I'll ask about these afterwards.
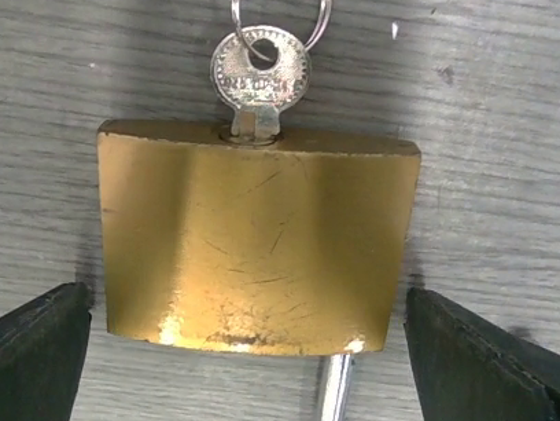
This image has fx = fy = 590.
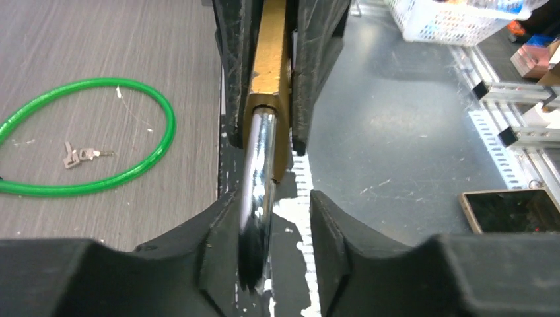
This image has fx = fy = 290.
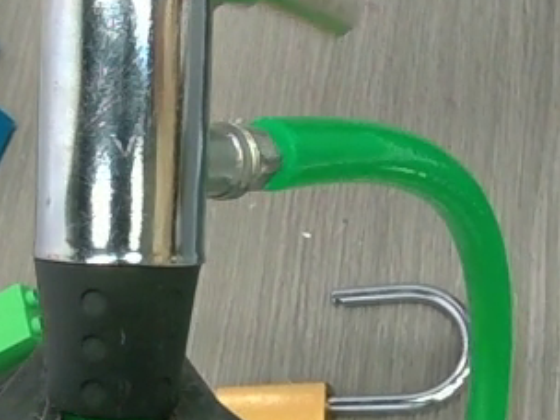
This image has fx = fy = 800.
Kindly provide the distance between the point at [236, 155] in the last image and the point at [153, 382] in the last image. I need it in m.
About 0.036 m.
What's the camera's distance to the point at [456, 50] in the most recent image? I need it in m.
About 0.396 m.
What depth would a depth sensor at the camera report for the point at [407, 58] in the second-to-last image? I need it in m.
About 0.596 m.
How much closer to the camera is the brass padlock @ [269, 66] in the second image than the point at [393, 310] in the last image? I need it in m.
0.265 m.
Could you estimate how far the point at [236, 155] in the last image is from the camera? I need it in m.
About 0.116 m.
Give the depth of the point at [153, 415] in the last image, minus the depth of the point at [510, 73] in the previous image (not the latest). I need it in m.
-2.024 m.
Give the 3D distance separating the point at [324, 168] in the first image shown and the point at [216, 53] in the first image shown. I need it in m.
About 0.031 m.
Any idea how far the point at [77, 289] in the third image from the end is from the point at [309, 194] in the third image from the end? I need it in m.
About 0.064 m.
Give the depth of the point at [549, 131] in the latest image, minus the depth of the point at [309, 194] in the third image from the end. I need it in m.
0.245 m.
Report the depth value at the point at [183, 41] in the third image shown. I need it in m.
About 0.095 m.
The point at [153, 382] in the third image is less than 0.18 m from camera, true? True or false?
True.
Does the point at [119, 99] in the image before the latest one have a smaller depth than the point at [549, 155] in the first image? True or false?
False.
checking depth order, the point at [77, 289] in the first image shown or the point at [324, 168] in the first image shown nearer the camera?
The point at [324, 168] in the first image shown.
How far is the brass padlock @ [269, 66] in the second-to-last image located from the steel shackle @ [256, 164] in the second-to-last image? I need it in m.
About 0.032 m.
